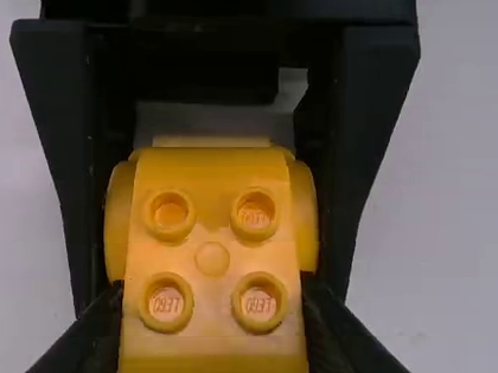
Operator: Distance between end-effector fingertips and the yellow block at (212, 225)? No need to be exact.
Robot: approx. 0.02 m
